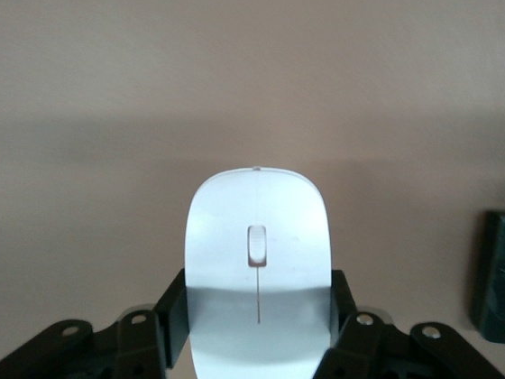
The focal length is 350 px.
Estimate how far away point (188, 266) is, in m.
0.132
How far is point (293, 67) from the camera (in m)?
0.208
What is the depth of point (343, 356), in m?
0.089
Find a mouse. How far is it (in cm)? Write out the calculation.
Position in the image: (257, 239)
Endpoints: (186, 272), (330, 272)
Size in pixels = 330 - 186 = 144 px
True size ≈ 5.5 cm
Depth = focal length × true size / size in pixels = 350 × 5.5 / 144 = 13.4 cm
